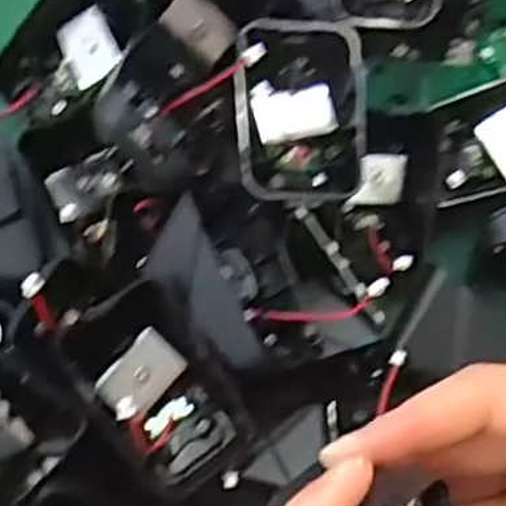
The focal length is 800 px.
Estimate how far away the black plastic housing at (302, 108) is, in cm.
29.6
